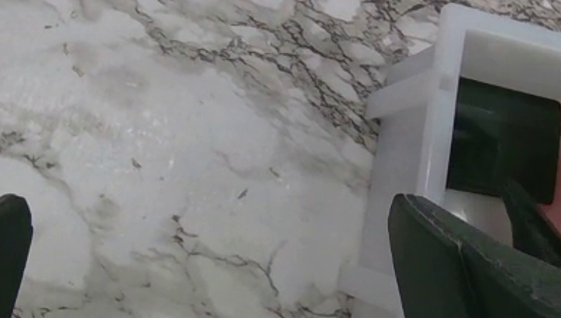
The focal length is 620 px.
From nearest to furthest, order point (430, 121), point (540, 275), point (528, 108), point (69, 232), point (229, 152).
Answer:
1. point (540, 275)
2. point (430, 121)
3. point (69, 232)
4. point (229, 152)
5. point (528, 108)

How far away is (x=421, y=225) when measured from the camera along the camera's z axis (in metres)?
0.130

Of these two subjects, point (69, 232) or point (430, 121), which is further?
point (69, 232)

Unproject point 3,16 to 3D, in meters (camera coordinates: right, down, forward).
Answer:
(-0.135, -0.069, 0.291)

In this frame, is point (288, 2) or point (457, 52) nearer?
point (457, 52)

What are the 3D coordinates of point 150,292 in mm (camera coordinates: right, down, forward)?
(-63, 65, 300)

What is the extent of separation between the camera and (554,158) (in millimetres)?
343

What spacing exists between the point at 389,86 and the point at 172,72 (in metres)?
0.110

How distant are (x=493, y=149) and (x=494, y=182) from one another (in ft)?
0.057

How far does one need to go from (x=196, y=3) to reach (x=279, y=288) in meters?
0.152

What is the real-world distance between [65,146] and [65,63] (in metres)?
0.041

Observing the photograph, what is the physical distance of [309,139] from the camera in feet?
1.070

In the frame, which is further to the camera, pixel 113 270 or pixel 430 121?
pixel 113 270

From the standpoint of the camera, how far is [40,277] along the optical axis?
11.33 inches

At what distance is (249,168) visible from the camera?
1.040 feet

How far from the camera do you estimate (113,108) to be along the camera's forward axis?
0.302 m

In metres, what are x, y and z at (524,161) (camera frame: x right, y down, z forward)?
(0.129, 0.001, 0.338)

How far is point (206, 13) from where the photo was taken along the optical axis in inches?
12.47

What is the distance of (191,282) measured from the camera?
1.002 feet

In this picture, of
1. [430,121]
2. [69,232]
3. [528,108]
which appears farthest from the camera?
[528,108]

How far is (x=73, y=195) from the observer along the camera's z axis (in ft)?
0.964

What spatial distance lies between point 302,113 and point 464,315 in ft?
0.742

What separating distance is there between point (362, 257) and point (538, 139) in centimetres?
11.5
